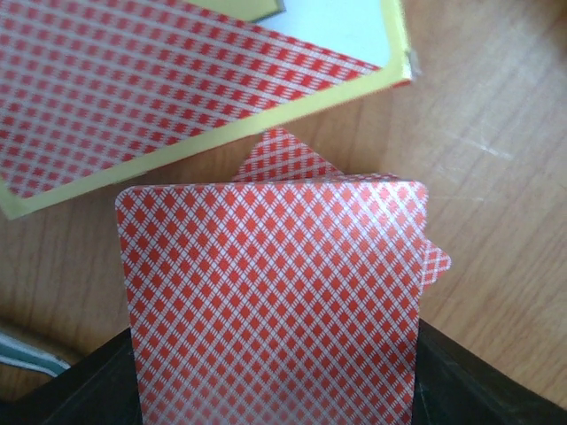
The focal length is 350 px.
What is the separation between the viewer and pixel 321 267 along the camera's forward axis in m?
0.07

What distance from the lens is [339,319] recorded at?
7.3 cm

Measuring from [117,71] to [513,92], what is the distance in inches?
3.43

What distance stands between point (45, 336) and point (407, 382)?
0.376 feet

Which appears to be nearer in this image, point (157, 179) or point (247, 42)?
point (247, 42)

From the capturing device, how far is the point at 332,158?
3.50 inches

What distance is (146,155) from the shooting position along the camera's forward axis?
7.1 centimetres

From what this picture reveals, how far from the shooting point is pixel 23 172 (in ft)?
0.24

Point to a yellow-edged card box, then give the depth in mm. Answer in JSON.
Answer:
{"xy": [177, 97], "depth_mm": 67}

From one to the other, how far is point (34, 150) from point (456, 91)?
95mm

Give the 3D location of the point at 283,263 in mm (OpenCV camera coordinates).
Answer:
(1, 10, 70)

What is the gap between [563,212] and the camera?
89 mm

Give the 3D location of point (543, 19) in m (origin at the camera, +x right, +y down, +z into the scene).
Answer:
(0.057, -0.042, 0.075)

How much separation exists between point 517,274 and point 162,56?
10.5 cm

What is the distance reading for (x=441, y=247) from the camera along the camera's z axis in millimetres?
95

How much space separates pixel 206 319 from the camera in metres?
0.07

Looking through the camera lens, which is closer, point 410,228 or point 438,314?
point 410,228
